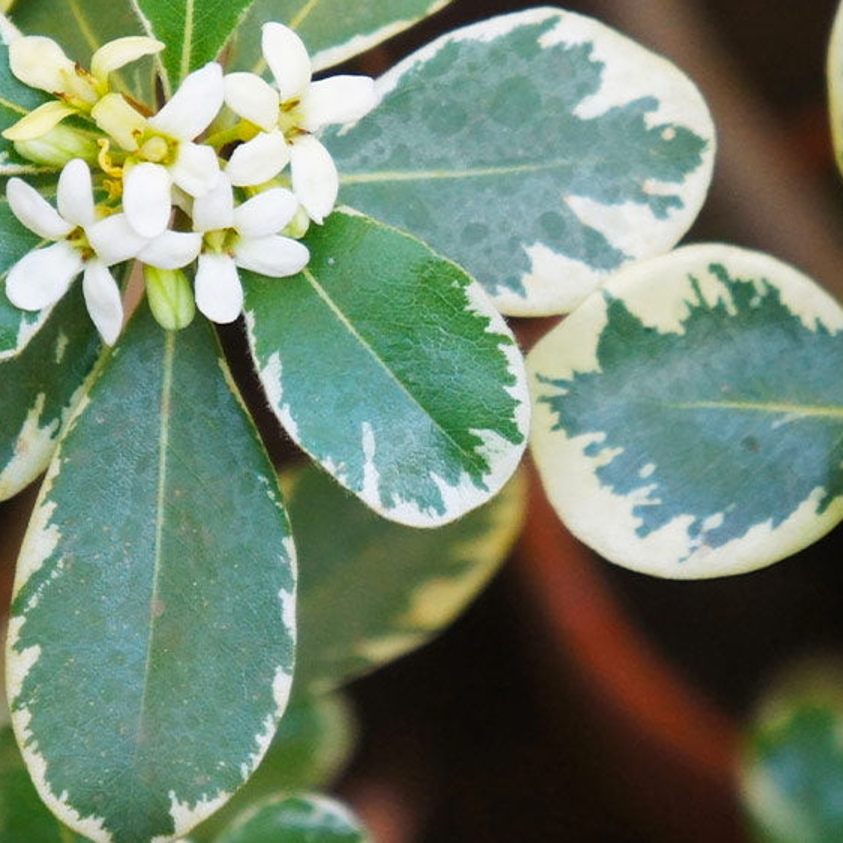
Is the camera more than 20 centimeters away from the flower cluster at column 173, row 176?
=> Yes.
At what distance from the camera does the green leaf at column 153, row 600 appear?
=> 31.2 centimeters.
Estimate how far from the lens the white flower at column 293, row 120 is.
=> 30.4 centimeters.
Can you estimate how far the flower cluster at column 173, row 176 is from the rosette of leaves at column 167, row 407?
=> 3.8 centimeters.
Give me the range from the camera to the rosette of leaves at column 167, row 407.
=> 31.8 centimeters.
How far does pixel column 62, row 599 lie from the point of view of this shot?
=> 31.1 centimeters.
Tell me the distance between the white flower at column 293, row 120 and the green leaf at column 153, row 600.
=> 6.8 centimeters.
